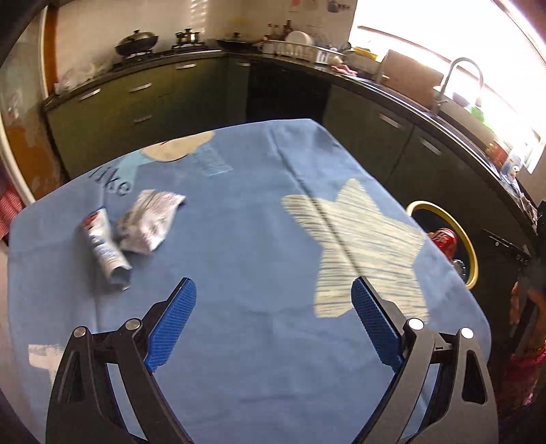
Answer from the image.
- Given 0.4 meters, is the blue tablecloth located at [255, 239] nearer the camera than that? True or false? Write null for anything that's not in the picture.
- true
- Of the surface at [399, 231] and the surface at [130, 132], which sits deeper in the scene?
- The surface at [130, 132] sits farther back.
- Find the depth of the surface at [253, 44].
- Somewhere near 1.102 meters.
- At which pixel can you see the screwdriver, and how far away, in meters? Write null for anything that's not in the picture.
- null
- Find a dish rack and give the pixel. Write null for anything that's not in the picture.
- [300, 48]
